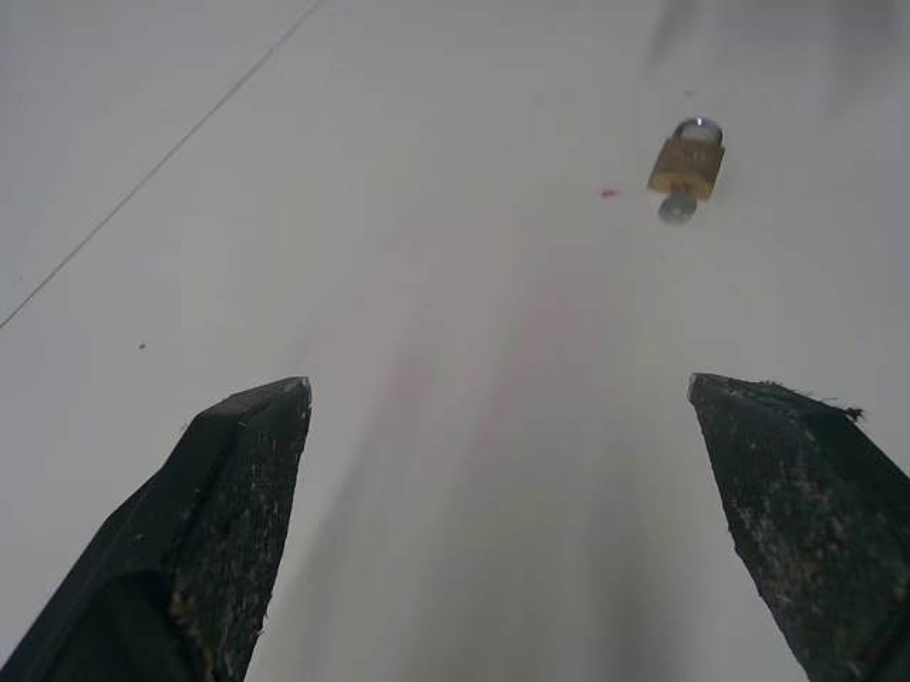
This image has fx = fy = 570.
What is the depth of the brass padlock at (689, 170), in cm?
21.5
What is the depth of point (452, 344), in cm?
18.8
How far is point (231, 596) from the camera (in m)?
0.067
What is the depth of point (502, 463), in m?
0.162
